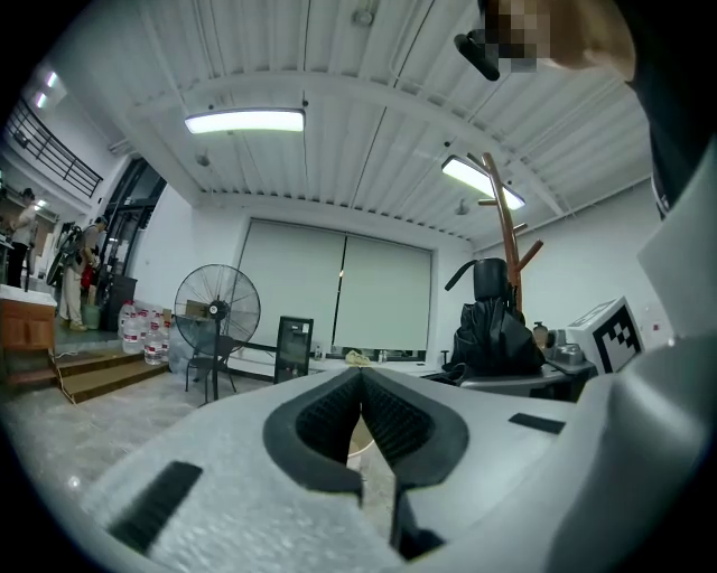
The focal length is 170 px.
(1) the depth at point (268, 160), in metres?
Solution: It's roughly 1.759 metres from the lens.
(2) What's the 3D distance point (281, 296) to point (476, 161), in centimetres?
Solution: The distance is about 280.5 centimetres.
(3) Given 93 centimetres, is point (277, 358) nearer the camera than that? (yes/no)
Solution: No.
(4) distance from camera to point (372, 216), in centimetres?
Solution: It's roughly 289.5 centimetres from the lens.
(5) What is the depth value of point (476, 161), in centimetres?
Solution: Somewhere near 40.1 centimetres.
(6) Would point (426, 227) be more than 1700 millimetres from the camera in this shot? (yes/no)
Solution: Yes.
